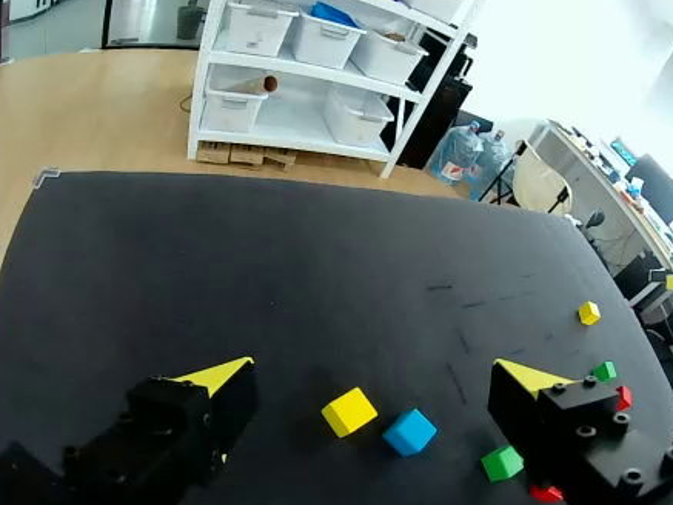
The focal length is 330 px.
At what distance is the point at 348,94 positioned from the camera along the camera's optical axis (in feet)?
5.43

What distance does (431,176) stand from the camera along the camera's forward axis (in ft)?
6.94

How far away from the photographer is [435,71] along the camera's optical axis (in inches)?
55.04

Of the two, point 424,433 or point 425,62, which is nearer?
point 424,433

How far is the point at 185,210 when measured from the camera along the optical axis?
1.142 feet

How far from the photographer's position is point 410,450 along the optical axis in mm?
232

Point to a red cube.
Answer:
(542,493)

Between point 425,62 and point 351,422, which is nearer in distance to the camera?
point 351,422

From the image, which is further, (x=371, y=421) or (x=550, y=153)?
(x=550, y=153)

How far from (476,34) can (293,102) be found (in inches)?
51.09

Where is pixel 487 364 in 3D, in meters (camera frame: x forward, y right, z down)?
(0.344, 0.179, 0.137)

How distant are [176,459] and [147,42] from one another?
11.046 feet

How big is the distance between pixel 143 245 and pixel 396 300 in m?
0.29

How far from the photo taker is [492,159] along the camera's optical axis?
1913 millimetres

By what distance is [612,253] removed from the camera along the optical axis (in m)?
2.15

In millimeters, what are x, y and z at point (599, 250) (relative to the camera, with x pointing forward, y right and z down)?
(2261, 2403, -7)

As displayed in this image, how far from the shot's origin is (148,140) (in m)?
1.45

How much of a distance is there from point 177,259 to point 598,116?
3499 millimetres
